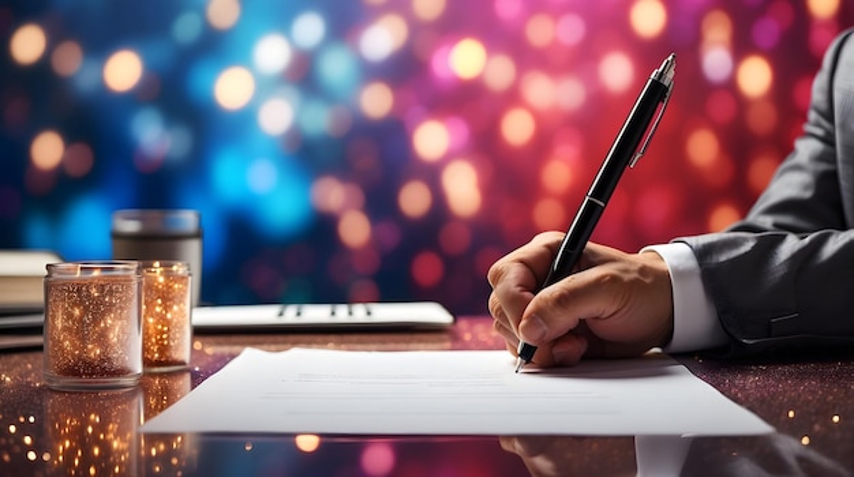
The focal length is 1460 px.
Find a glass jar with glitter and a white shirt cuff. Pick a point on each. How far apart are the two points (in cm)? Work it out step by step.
Glass jar with glitter: pixel (93, 325), depth: about 55.7 cm
White shirt cuff: pixel (689, 303), depth: about 62.9 cm
Offset across the image: about 24.0 cm
Depth offset = 62.9 - 55.7 = 7.2 cm
Total distance = sqrt(offset across the image^2 + depth offset^2) = sqrt(24.0^2 + 7.2^2) = 25.1 cm
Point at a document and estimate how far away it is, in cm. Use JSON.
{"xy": [448, 398], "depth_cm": 52.3}
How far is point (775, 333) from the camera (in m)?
0.624
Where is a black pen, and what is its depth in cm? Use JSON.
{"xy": [609, 179], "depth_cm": 60.7}
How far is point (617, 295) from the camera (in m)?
0.603
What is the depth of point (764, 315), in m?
0.625
